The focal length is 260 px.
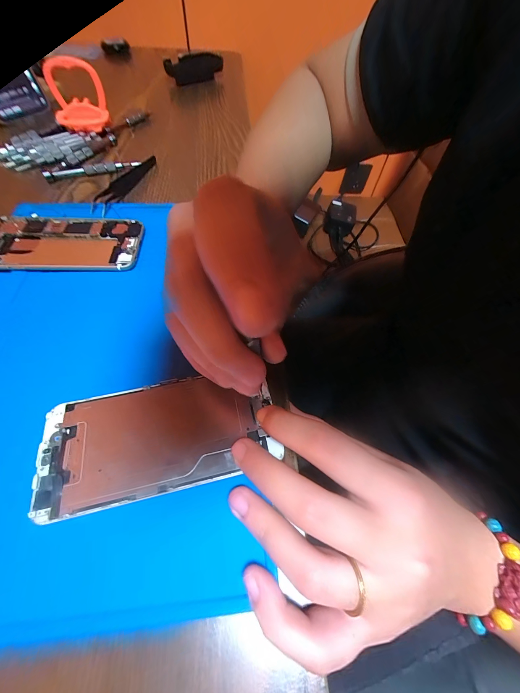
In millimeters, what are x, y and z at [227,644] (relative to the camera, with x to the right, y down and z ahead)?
(-14, 131, 114)

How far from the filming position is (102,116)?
13.63 inches

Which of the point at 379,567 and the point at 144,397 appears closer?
the point at 379,567

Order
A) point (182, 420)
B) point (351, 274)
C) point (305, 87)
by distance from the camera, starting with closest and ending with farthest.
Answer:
point (182, 420)
point (305, 87)
point (351, 274)

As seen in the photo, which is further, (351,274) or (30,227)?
(351,274)

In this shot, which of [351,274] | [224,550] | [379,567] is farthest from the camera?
[351,274]

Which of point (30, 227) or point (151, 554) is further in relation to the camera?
point (30, 227)

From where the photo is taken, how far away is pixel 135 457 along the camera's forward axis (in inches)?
5.79

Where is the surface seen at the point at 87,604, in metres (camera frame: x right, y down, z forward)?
(-0.077, 0.116, 0.116)

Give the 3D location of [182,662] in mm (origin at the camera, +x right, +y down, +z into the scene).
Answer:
(-33, 135, 111)

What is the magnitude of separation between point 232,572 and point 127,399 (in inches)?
4.33

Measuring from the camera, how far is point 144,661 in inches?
4.36

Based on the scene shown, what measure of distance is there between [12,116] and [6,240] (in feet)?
0.933

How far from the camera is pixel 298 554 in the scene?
0.361 feet

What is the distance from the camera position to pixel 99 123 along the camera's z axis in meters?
0.345

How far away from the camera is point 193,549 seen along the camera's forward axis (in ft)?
0.429

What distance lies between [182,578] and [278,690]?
0.058 metres

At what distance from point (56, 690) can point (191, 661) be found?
54 mm

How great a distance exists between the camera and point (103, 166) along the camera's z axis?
300 millimetres

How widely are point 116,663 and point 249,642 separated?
5.7 cm

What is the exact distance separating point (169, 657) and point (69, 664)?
0.041m

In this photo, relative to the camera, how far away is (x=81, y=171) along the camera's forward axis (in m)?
0.298

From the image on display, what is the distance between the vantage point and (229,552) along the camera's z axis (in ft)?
0.428
